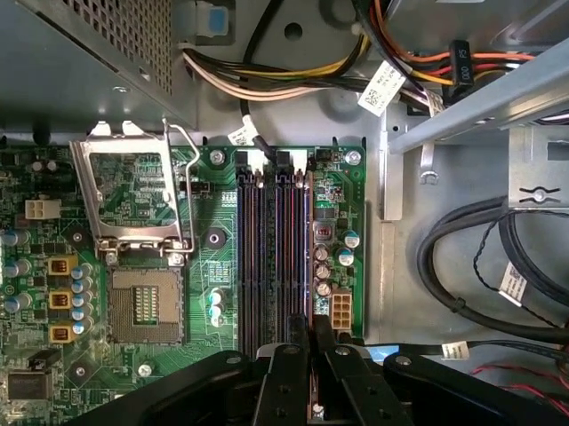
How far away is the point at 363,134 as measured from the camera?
0.642ft

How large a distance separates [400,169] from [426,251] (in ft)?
0.16

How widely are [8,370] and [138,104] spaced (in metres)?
0.17

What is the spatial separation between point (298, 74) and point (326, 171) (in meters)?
0.05

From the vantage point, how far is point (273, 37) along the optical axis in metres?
0.19

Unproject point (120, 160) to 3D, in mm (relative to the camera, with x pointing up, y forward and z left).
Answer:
(30, 187, 88)

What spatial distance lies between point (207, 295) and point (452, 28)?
0.570ft

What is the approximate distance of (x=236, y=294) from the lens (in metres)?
0.19

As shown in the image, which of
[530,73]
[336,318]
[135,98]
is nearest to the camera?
[530,73]

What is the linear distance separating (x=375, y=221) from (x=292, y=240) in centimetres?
5.1

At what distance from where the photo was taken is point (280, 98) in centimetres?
18.9

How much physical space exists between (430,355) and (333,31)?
187 mm

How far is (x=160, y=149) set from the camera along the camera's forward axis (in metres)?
0.17

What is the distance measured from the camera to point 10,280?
19.2 centimetres

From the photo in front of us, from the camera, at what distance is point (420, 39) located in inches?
6.30

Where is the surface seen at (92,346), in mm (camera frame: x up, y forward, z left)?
(-72, 193, 106)

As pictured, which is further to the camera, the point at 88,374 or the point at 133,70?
the point at 88,374

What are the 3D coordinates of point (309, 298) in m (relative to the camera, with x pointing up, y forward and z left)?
(-0.043, 0.183, -0.013)

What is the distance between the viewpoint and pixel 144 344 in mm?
192

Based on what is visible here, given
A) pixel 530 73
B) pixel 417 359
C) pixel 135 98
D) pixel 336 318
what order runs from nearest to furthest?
pixel 530 73, pixel 417 359, pixel 135 98, pixel 336 318

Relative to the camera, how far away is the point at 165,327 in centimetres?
19.0

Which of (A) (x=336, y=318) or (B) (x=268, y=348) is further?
(A) (x=336, y=318)

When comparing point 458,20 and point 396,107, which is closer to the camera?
point 458,20
